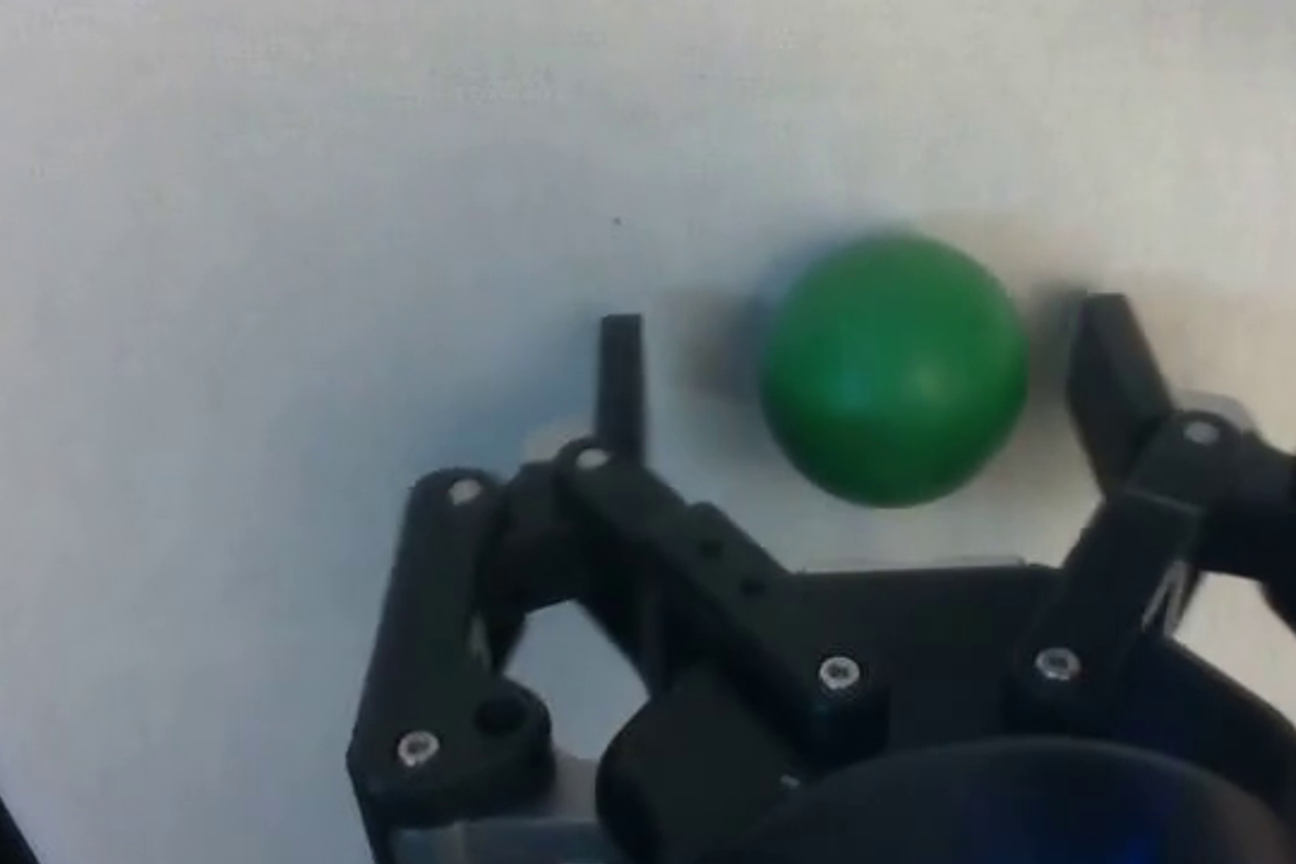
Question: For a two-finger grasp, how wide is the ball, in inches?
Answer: about 1.7 inches

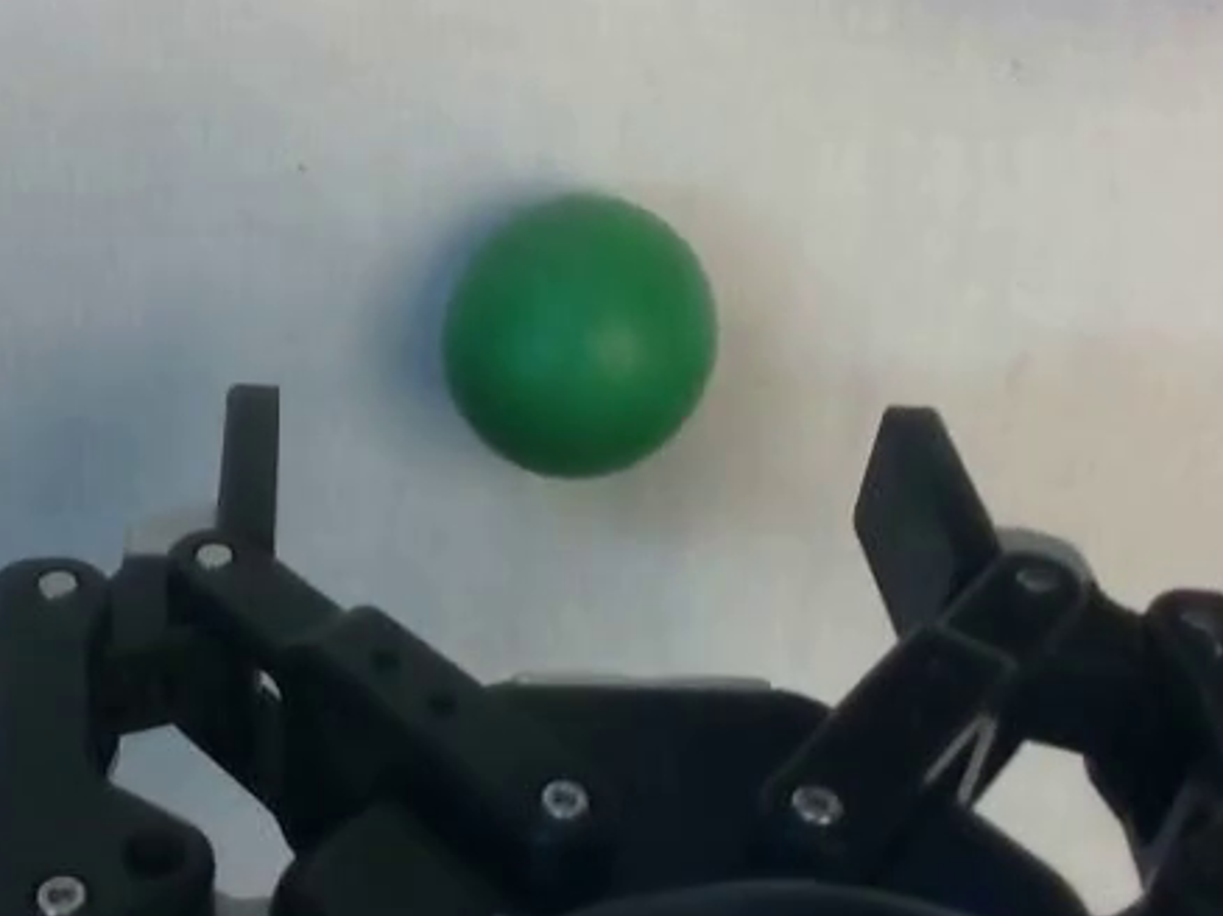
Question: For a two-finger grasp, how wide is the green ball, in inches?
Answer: about 1.7 inches

